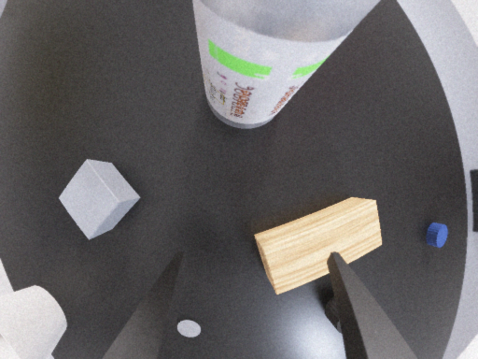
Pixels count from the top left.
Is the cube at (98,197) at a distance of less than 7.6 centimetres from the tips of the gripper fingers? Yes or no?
no
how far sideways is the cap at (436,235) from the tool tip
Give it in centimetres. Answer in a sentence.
To be in line with the cap at (436,235), the fingertips should slide 21.5 centimetres right.
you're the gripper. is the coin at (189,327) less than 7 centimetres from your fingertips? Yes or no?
no
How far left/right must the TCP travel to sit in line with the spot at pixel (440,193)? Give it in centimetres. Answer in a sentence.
With respect to the gripper tips, the lateral displacement of the spot at pixel (440,193) is 23.9 centimetres right.
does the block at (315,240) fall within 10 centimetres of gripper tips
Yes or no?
yes
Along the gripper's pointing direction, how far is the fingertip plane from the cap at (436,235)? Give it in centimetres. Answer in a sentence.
Depth-wise, along the approach, the cap at (436,235) lies in front of the fingers by 4.5 centimetres.
